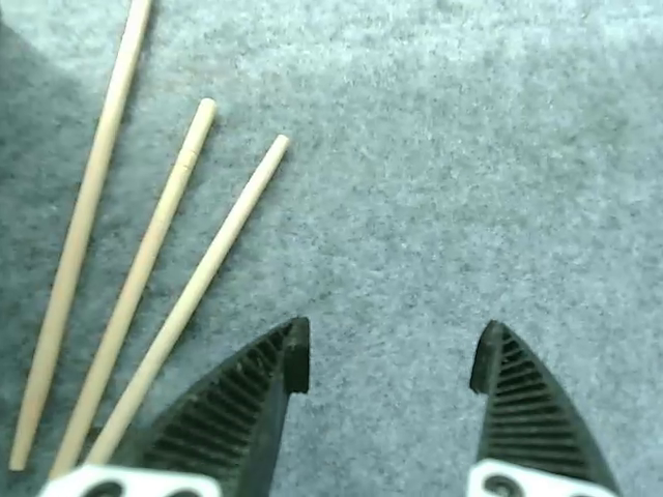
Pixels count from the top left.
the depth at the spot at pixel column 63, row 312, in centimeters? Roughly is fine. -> The spot at pixel column 63, row 312 sits about 14cm away.
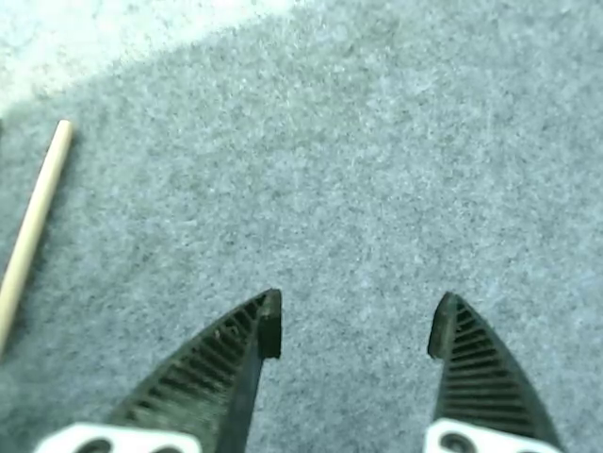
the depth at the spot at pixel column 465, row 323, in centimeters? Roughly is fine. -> The spot at pixel column 465, row 323 sits about 11cm away.
